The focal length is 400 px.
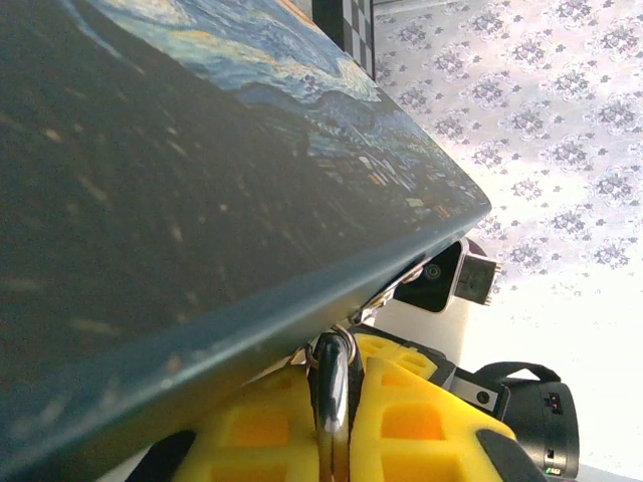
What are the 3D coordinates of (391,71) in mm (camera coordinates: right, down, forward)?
(122, -319, 738)

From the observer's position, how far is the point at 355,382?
0.265 feet

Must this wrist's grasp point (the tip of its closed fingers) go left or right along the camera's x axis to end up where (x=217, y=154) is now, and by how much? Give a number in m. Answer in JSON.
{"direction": "left", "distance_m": 0.018}

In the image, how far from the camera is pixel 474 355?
721mm

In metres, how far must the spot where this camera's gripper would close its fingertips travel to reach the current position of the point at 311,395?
0.02

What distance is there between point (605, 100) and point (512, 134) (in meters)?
0.14

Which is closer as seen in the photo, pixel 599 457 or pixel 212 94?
pixel 212 94

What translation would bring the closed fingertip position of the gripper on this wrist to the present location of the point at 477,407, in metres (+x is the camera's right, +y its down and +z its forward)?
(0.074, 0.047, 0.101)

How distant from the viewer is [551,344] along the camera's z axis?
0.68m

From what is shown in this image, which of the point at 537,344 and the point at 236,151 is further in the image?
the point at 537,344

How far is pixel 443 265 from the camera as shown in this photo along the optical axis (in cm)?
20.2

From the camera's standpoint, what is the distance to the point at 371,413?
69mm

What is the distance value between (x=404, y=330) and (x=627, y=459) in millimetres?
695

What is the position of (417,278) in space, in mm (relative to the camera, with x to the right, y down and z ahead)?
(48, 20, 207)

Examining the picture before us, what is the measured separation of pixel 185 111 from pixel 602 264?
75.8 cm

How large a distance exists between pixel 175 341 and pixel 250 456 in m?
0.03

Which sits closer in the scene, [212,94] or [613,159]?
[212,94]

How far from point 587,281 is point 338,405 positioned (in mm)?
733

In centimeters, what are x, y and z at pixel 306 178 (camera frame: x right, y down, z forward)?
(-0.4, -1.2, 7.2)

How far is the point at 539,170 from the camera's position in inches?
26.33

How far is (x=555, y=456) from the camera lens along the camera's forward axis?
22.7 centimetres

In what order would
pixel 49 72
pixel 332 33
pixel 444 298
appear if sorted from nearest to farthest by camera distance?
pixel 49 72 → pixel 444 298 → pixel 332 33

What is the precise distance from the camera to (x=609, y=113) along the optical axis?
628 mm

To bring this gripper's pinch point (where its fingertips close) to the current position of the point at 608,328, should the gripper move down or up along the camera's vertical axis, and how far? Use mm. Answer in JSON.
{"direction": "down", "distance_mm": 110}

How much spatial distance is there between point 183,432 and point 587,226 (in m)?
0.75

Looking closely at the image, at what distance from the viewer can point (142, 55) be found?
6.0 cm

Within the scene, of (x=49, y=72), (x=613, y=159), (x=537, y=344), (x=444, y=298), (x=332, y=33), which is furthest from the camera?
(x=537, y=344)
